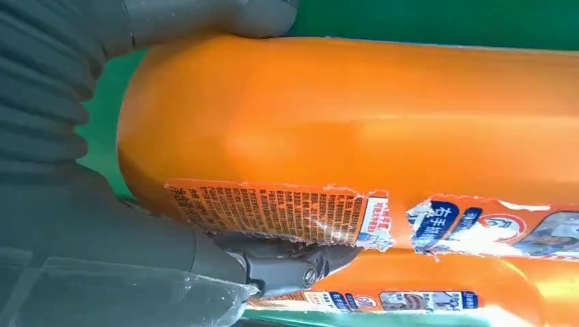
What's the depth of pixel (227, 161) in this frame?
8.1 cm
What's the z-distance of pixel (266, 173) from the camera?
8.2 cm
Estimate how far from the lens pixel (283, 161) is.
8.1 cm
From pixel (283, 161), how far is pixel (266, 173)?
0.6 cm
